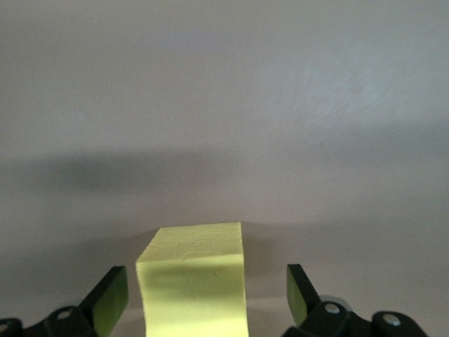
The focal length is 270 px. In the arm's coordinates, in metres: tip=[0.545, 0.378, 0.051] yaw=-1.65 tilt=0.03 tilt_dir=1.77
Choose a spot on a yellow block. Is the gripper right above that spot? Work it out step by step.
Yellow block: at (191, 267)
Spot straight below the gripper: (208, 268)
Error right in the picture ≈ -0.009 m
Error up in the picture ≈ 0.005 m
Picture right, in the arm's axes = (cos(yaw), sin(yaw)) = (cos(-1.65), sin(-1.65)) = (-0.079, -0.997)
Picture up, in the arm's axes = (-sin(yaw), cos(yaw)) = (0.997, -0.079)
Move = error right × picture right + error up × picture up = -0.009 × (-0.079, -0.997) + 0.005 × (0.997, -0.079) = (0.006, 0.009) m
Goal = tip + move = (0.545, 0.378) + (0.006, 0.009) = (0.551, 0.387) m
Length of the move = √(0.006² + 0.009²) = 0.011 m
Lined up (within 0.02 m)? 0.011 < 0.02, so yes
